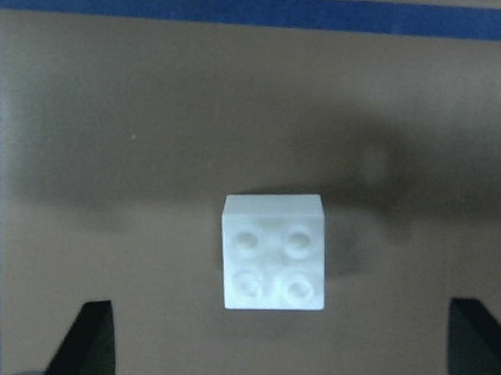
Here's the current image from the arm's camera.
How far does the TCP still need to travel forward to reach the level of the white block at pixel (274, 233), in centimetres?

1.2 cm.

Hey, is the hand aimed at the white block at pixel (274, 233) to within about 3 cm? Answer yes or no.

Yes.

